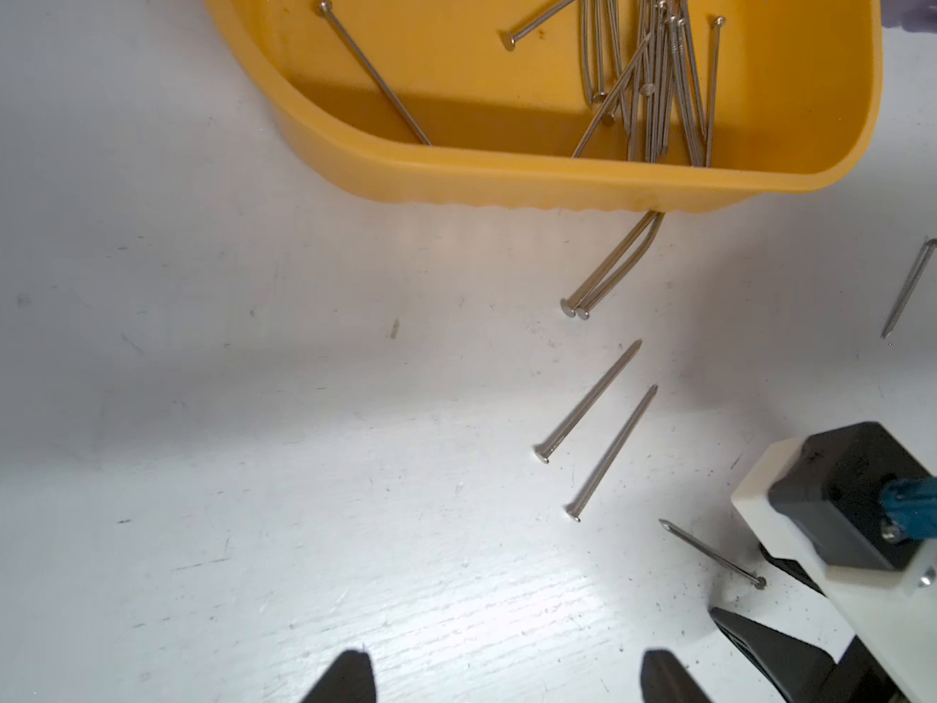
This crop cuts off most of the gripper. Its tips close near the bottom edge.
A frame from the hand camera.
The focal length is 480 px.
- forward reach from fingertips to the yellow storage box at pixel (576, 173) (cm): 9.7
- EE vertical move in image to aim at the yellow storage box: up
